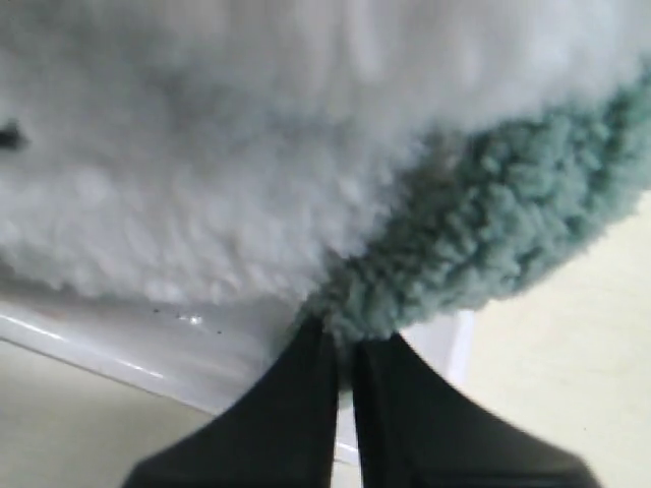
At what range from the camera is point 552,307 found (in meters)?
0.222

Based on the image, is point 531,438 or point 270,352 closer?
point 531,438

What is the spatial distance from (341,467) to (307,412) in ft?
0.341

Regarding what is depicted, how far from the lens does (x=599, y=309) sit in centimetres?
23.4

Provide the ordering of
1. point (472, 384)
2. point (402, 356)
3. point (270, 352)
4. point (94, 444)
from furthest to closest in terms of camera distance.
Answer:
point (472, 384) > point (270, 352) > point (94, 444) > point (402, 356)

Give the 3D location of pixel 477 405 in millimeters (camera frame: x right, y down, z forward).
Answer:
(22, 26, 73)

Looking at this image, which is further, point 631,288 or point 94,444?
point 631,288

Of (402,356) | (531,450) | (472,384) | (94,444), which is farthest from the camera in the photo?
(472,384)

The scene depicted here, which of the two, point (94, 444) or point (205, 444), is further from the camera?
point (94, 444)

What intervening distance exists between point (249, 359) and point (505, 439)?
0.104 metres

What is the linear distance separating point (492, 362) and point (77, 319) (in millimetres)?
149

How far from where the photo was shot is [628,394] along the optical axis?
0.227 meters

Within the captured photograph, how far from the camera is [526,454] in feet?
0.184

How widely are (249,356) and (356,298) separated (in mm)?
74

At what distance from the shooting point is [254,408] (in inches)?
2.86

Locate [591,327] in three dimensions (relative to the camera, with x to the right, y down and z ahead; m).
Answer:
(0.121, 0.047, 0.229)

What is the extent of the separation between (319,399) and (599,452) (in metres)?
0.191

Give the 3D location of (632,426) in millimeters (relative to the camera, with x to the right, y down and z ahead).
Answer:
(136, 90, 223)

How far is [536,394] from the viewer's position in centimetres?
20.4

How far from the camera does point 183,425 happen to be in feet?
0.479

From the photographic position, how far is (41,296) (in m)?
0.136

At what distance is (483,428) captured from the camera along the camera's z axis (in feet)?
0.211

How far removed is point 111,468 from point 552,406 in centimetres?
16.7
